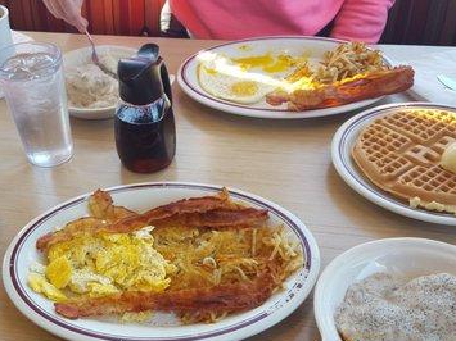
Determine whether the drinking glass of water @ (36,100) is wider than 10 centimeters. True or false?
False

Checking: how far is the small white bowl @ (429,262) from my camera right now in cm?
67.3 centimeters

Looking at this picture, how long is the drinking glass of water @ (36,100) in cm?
14.0 centimeters

